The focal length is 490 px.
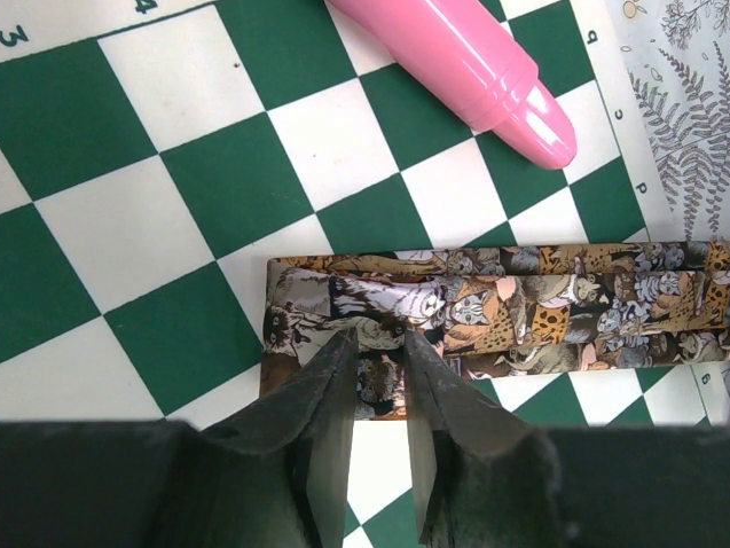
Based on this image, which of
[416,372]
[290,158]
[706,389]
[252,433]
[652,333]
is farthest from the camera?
[706,389]

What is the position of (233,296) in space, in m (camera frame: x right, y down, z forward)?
(-0.043, 0.007, 0.164)

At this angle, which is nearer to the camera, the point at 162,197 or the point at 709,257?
the point at 162,197

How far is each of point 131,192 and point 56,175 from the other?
0.02 m

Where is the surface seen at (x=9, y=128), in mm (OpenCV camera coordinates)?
(-100, -41, 141)

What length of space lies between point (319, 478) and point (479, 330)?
12.1 centimetres

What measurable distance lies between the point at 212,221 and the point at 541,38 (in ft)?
0.52

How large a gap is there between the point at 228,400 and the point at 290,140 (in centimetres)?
9.0

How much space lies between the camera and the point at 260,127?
0.17 metres

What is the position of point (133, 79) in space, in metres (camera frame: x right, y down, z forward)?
(-0.070, -0.059, 0.152)

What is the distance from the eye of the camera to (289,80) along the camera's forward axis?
169mm

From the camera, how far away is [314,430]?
0.07 meters

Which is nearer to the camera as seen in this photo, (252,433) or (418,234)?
(252,433)

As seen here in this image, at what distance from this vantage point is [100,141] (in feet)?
0.49

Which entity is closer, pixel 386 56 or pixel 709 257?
pixel 386 56

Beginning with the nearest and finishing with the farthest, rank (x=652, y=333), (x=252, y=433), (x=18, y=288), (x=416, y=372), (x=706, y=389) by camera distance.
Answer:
(x=252, y=433)
(x=416, y=372)
(x=18, y=288)
(x=652, y=333)
(x=706, y=389)

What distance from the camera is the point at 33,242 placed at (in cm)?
14.4

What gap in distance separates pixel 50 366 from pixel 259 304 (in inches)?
2.46

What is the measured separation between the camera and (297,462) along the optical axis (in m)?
0.06

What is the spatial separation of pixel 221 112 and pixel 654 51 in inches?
8.32

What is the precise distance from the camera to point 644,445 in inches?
1.26

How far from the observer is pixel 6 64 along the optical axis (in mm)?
140

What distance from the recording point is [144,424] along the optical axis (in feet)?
0.11
